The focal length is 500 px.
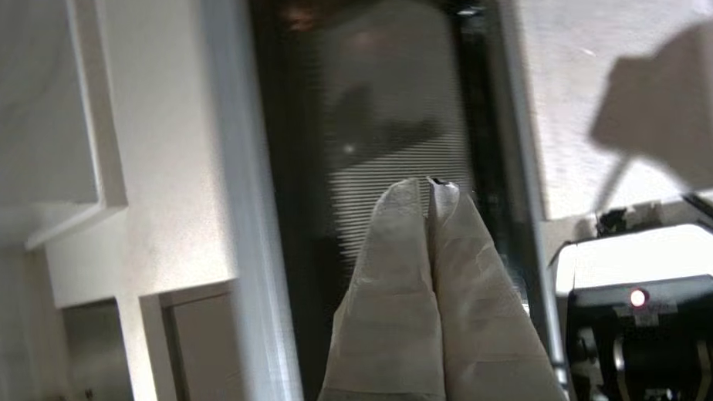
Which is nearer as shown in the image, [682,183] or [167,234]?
[682,183]

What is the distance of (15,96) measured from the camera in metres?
0.928

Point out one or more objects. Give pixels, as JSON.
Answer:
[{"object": "open door", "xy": [373, 139]}]

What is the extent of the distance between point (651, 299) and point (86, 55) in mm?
1182

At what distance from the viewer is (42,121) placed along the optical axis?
0.950 metres

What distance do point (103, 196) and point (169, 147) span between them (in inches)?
9.37

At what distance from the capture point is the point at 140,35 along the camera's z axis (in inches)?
34.65

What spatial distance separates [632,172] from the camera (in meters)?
0.368

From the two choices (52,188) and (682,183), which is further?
(52,188)

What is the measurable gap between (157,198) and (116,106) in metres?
0.217

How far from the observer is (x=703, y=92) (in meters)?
0.335

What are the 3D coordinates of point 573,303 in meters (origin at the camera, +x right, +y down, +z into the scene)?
(0.435, 0.206, 0.966)

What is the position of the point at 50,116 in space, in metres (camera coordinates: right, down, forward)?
(-0.579, -0.158, 0.963)

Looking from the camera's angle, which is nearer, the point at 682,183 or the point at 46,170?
the point at 682,183

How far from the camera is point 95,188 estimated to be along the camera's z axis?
3.237 feet

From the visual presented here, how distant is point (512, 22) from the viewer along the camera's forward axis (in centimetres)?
41.8

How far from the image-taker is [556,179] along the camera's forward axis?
40.6 cm

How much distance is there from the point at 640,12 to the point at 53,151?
3.210 ft
